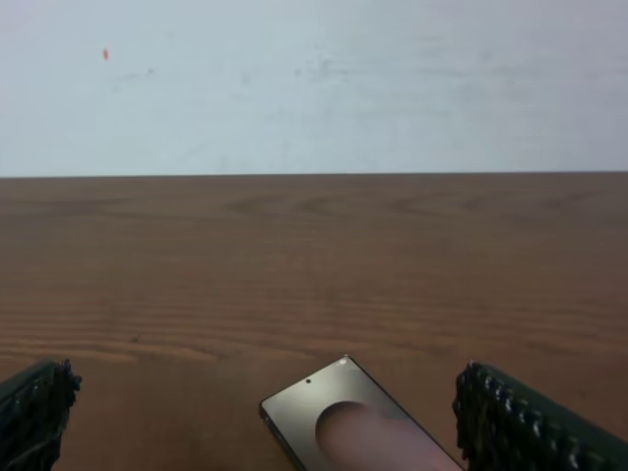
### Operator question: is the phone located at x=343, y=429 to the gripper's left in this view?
No.

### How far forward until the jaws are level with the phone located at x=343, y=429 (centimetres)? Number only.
10.9

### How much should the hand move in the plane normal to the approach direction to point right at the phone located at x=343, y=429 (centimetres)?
4.8 right, then 14.7 down

